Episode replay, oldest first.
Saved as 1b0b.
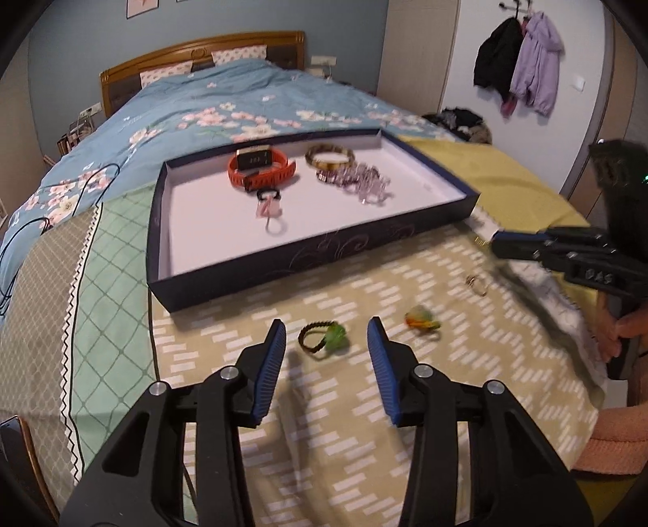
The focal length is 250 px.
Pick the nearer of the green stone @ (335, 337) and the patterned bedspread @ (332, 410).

the patterned bedspread

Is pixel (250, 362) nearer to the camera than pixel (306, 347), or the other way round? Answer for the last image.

pixel (250, 362)

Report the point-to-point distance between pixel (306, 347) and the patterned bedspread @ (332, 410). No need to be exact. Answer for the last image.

39 mm

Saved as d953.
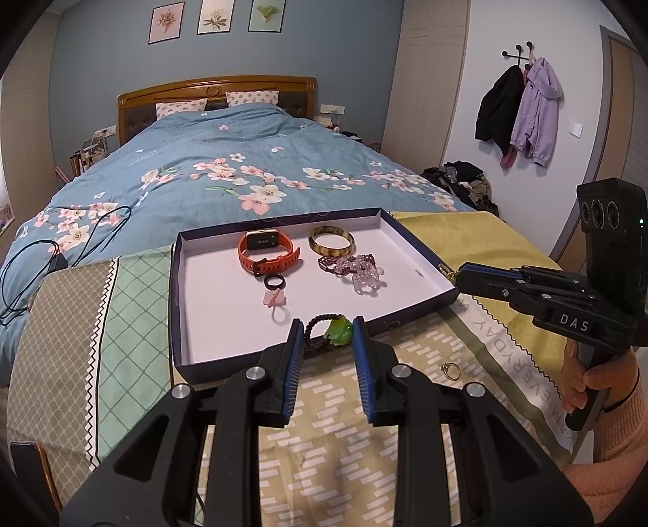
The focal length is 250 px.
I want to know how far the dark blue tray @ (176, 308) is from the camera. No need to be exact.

191 mm

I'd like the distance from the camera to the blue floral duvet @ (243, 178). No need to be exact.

641 mm

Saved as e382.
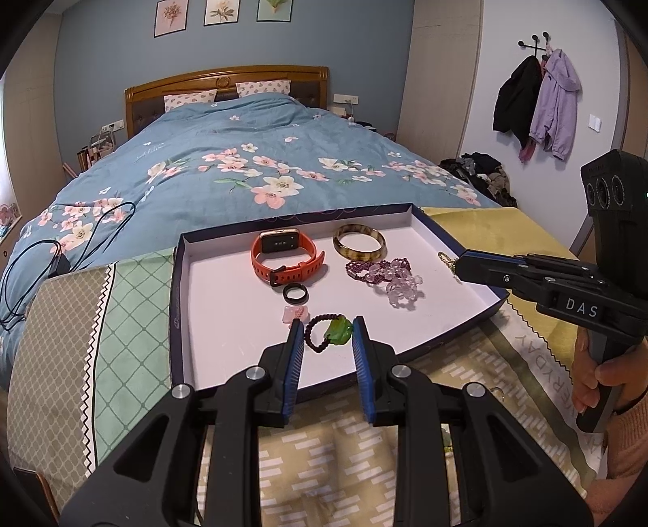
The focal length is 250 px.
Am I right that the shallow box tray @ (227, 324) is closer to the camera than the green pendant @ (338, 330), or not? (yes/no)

no

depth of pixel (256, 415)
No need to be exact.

63 mm

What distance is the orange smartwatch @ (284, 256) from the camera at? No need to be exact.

265 mm

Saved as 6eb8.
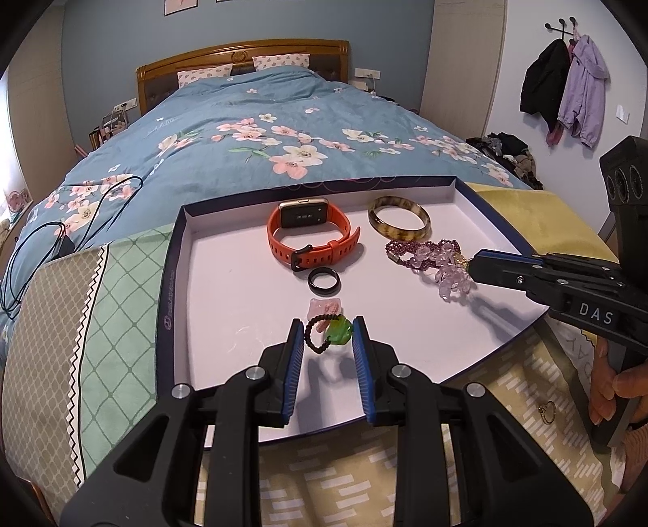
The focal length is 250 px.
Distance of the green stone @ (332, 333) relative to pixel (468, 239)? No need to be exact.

185 mm

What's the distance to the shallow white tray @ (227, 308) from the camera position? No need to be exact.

157 mm

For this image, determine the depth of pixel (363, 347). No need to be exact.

95 mm

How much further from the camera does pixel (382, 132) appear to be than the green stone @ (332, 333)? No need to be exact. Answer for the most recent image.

651 mm

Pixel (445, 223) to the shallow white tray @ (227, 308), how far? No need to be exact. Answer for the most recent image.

221 mm

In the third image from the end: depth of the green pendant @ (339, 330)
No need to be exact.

123 mm

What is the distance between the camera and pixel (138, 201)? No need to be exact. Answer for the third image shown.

506 mm

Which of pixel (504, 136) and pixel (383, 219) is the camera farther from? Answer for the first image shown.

pixel (504, 136)

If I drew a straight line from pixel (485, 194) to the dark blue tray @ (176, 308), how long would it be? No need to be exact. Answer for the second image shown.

1866 mm

